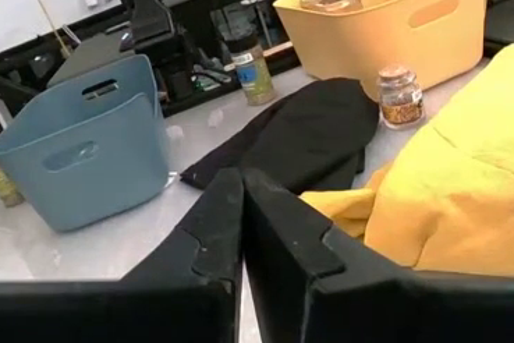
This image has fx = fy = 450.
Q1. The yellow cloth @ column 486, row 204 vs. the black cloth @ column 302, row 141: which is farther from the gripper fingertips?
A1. black cloth

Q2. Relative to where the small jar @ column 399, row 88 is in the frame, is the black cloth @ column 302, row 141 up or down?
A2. down

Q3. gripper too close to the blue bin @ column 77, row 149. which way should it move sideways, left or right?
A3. right

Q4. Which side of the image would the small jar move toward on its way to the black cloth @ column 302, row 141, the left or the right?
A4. left

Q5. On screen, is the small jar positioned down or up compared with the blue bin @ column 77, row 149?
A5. up

